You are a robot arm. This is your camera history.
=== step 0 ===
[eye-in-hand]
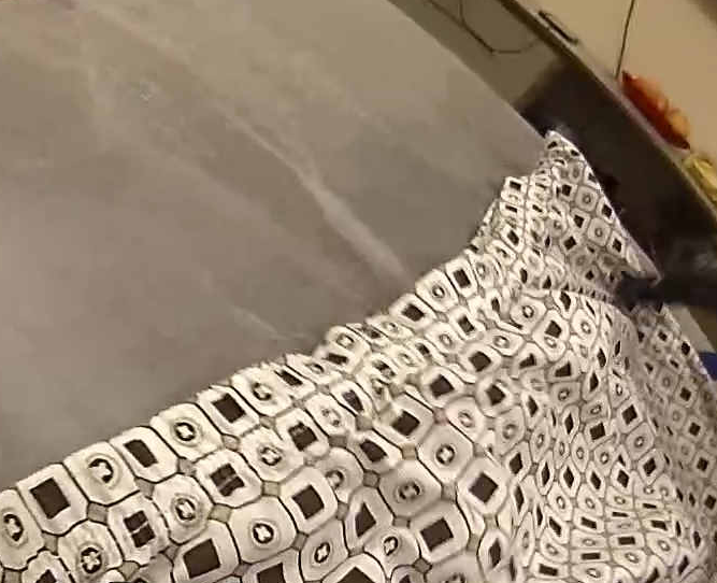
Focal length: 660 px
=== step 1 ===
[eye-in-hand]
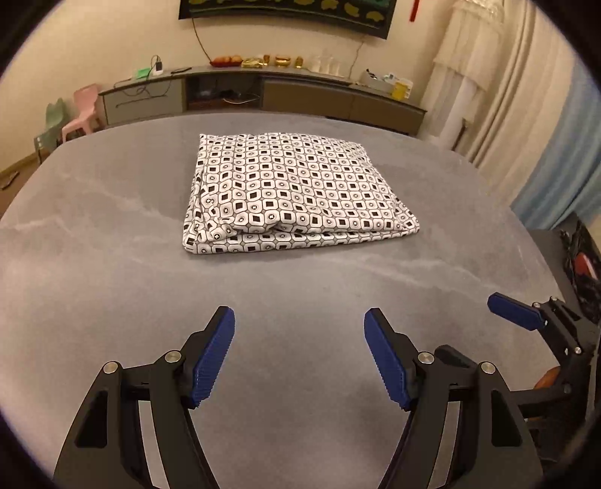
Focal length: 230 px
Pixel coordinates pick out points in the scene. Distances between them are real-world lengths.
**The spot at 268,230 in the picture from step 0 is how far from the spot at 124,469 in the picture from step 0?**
12.9 centimetres.

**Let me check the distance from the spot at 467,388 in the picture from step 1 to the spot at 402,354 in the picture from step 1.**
3.2 centimetres.

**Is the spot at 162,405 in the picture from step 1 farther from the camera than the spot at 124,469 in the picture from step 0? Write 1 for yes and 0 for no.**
0

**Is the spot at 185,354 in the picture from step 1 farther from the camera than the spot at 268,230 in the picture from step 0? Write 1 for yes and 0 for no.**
0

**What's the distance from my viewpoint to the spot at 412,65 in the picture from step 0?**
51.0 centimetres.

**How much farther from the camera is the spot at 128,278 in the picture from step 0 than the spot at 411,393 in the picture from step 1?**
12.5 centimetres.

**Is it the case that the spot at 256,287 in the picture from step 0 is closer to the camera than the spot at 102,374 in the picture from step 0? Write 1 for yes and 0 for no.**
0

